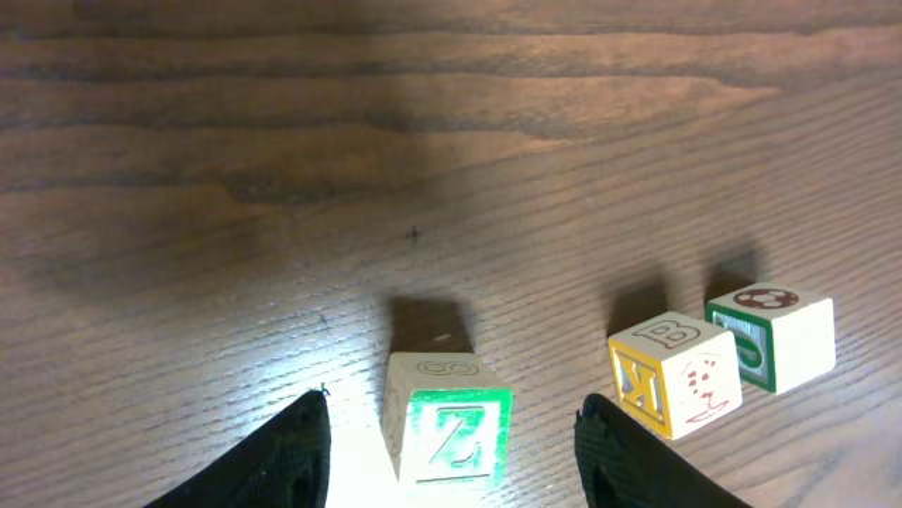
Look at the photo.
How much reach is still needed along the approach axis to get level with the whitish block seen at x=448, y=401, in m?
0.019
